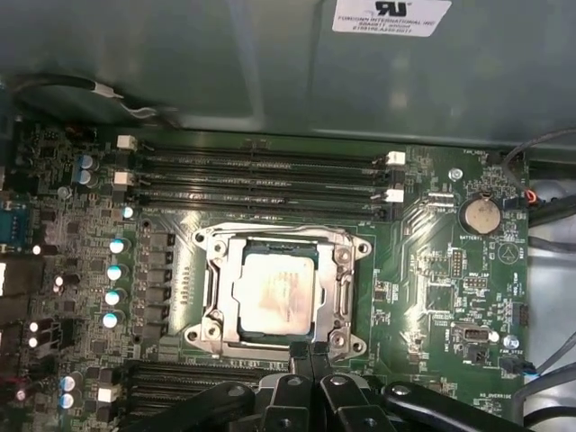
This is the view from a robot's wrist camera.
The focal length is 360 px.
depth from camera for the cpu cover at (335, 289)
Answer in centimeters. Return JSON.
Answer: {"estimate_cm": 19.7}
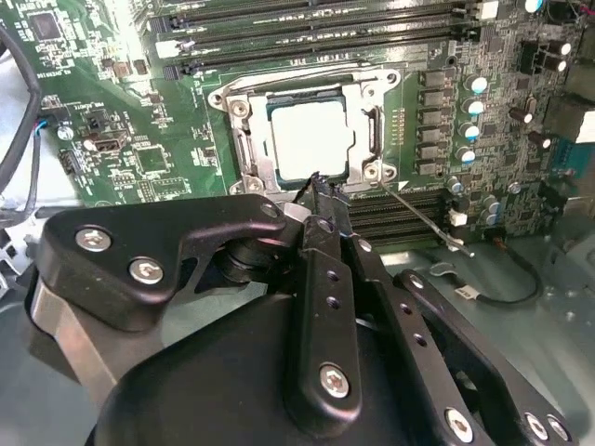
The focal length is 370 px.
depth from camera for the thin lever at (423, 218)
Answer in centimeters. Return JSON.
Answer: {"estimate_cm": 23.9}
